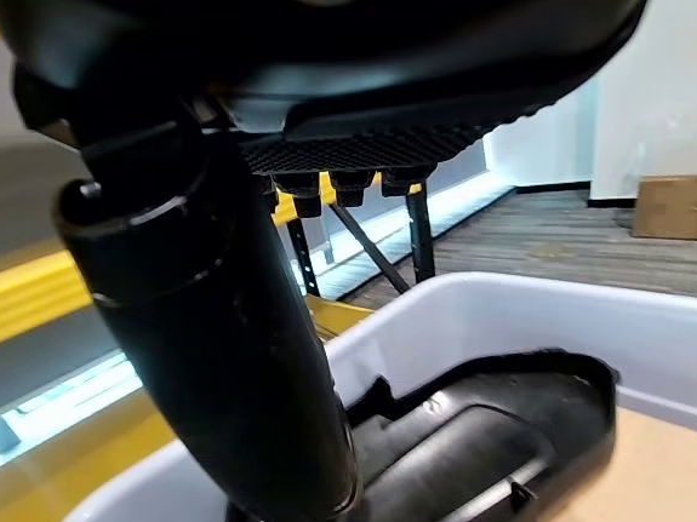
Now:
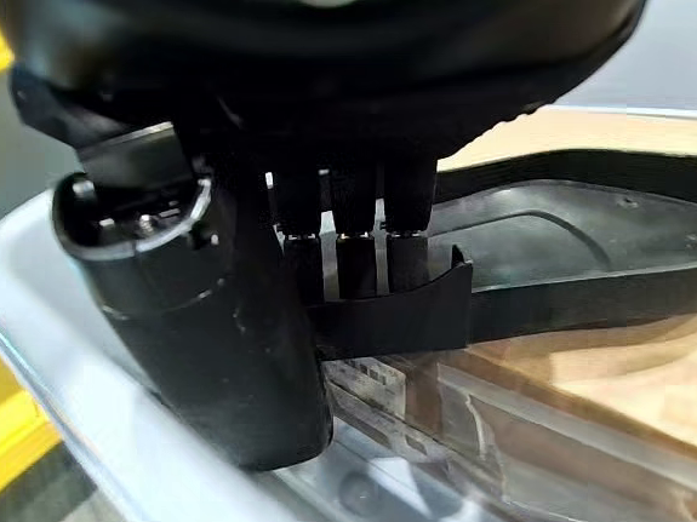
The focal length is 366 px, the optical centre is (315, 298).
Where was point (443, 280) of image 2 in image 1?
moved
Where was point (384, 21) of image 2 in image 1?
on the gripper
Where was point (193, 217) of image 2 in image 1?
moved
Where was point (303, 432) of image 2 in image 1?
on the gripper
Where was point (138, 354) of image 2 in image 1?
on the gripper
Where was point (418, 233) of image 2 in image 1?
moved
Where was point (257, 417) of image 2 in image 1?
on the gripper
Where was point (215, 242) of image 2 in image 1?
on the gripper
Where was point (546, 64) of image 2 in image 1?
on the gripper
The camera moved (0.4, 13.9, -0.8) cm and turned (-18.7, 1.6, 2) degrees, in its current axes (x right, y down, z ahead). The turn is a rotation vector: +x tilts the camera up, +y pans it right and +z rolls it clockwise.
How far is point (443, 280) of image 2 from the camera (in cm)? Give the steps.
Same point in image 1: it moved, so can't triangulate
Estimated depth ≈ 9.4 cm
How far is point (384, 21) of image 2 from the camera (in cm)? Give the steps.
Same point in image 1: it moves with the camera, so can't triangulate
Estimated depth ≈ 4.1 cm
